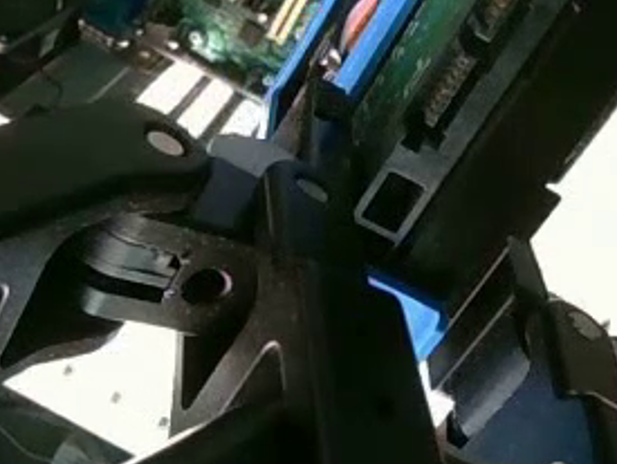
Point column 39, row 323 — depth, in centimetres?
10.4 cm

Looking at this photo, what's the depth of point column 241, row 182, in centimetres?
12.1 cm

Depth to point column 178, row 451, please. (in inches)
3.1 in

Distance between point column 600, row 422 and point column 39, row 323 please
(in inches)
2.6 in

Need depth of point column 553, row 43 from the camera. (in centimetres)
12.2 cm

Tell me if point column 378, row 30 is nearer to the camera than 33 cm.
yes

